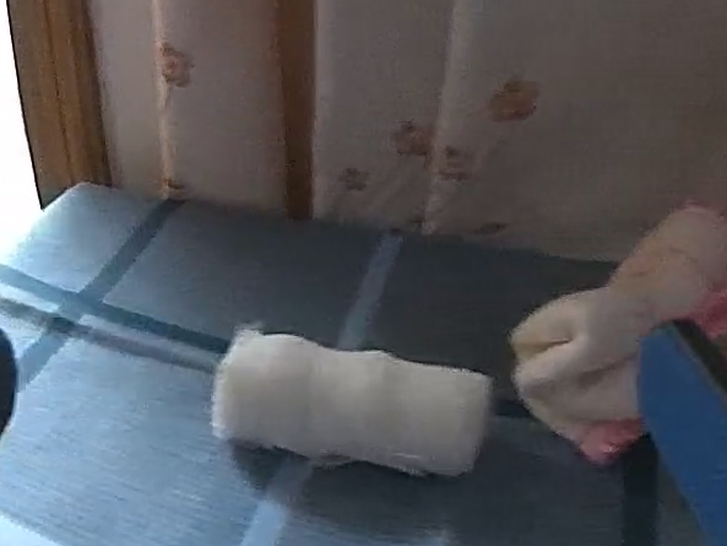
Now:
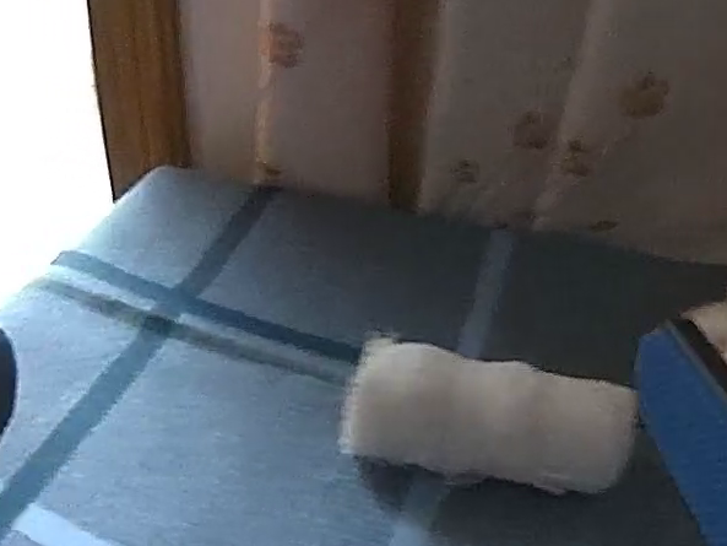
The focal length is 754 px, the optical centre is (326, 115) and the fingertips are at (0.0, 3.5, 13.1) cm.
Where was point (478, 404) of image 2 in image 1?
[335, 390]
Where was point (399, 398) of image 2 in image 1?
[261, 383]
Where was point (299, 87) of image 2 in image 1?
[193, 105]
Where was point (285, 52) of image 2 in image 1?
[177, 72]
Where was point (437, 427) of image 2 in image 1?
[297, 411]
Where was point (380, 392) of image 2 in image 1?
[245, 378]
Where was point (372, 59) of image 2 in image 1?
[256, 76]
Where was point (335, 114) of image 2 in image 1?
[227, 129]
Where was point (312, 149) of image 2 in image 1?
[209, 163]
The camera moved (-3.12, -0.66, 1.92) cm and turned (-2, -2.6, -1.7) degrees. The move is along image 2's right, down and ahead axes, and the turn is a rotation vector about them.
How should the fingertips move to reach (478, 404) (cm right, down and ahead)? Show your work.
In image 1: (335, 390)
Lens distortion: too large to triangulate
Estimated depth ≈ 18.7 cm
Right of the camera ≈ 4.0 cm
Down from the camera ≈ 7.7 cm
From the fingertips = (right, down, depth) − fingertips = (4.0, 7.7, 18.7) − (0.0, 3.5, 13.1) = (4.0, 4.2, 5.6) cm
Between the fingers? no
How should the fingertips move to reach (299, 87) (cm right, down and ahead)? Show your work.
In image 1: (193, 105)
Lens distortion: small
Without the rotation = (193, 105) rotated by (2, 2.6, 1.7) degrees = (229, 75)
Parallax in x = 229 − 299 = -70 px
Pixels from centre = 229 − 326 = -97 px
Depth = (focal length × move right − pixels from centre × move ahead) ÷ parallax = (754 × (-3.12) − (-97) × 1.92) ÷ (-70) = (-2352.48 − (-186.24)) ÷ (-70) = -2166.24 ÷ (-70) = 30.9 cm
Right of the camera = (x − centre x) × depth ÷ focal length = (299 − 326) × 30.9 ÷ 754 = -1.1 cm
Down from the camera = (y − centre y) × depth ÷ focal length = (87 − 115) × 30.9 ÷ 754 = -1.1 cm
From the fingertips = (right, down, depth) − fingertips = (-1.1, -1.1, 30.9) − (0.0, 3.5, 13.1) = (-1.1, -4.6, 17.8) cm
Between the fingers? no
